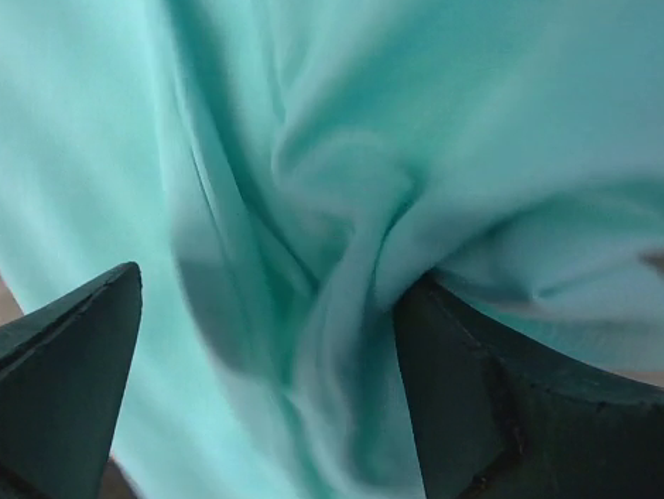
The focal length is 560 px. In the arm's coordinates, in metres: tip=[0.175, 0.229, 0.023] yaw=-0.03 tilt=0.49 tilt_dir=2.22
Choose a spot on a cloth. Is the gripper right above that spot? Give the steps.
Cloth: pixel (298, 94)
Spot straight below the gripper: (264, 279)
Error right in the picture ≈ 0.007 m
Error up in the picture ≈ 0.051 m
Picture right, in the arm's axes = (cos(yaw), sin(yaw)) = (cos(-0.03), sin(-0.03)) = (1.000, -0.030)
Picture up, in the arm's axes = (-sin(yaw), cos(yaw)) = (0.030, 1.000)
Move = error right × picture right + error up × picture up = 0.007 × (1.000, -0.030) + 0.051 × (0.030, 1.000) = (0.009, 0.051) m
Goal = tip + move = (0.175, 0.229) + (0.009, 0.051) = (0.184, 0.280) m
Distance to move = √(0.009² + 0.051²) = 0.052 m
Lined up (within 0.02 m)? 0.052 ≥ 0.02, so no
